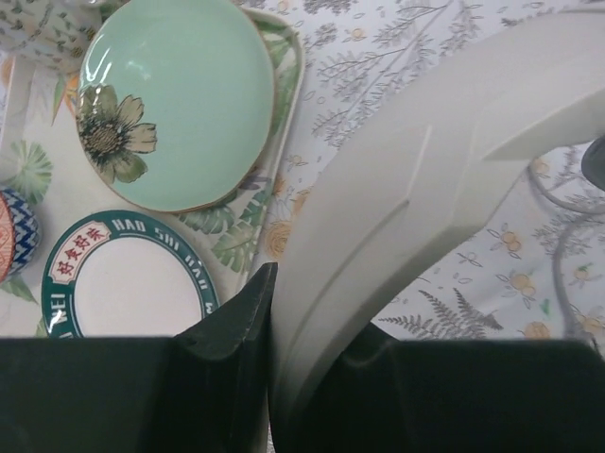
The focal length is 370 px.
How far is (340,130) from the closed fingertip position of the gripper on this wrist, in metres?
0.20

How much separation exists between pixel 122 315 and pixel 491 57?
0.39 m

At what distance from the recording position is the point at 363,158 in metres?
0.08

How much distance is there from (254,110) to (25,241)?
254 millimetres

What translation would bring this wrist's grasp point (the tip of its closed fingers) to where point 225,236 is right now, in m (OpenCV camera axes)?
(-0.064, -0.012, 0.200)

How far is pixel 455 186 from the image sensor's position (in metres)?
0.06

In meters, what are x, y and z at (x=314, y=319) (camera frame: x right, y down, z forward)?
(0.004, 0.018, 0.076)

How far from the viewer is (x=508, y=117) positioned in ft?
0.20

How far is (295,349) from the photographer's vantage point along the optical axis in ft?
0.26

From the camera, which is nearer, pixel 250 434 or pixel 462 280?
pixel 250 434

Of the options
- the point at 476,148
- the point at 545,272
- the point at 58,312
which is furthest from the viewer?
the point at 58,312

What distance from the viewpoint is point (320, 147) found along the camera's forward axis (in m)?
0.33

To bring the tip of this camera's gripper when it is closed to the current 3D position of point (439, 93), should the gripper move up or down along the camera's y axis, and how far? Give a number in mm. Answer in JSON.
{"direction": "up", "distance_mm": 45}

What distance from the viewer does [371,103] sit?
12.31 inches

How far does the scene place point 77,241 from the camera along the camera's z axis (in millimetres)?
366

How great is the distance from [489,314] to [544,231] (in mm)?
79

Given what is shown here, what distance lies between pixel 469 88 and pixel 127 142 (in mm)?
349

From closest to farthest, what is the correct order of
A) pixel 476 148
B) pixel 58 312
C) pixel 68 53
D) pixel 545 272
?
pixel 476 148 → pixel 545 272 → pixel 68 53 → pixel 58 312

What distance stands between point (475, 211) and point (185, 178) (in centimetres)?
31.2

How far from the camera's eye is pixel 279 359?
8.7cm

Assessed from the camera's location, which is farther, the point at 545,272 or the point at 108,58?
the point at 108,58

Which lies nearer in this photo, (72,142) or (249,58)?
(249,58)

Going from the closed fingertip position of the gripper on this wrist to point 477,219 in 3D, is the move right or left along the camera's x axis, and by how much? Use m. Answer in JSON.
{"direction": "right", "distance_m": 0.030}

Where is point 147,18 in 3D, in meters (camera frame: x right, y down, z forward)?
(-0.133, -0.192, 0.333)

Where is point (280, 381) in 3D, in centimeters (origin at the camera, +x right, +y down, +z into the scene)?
(-0.3, 3.5, 8.5)

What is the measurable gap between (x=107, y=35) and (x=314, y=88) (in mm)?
199

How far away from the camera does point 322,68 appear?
32.1 centimetres
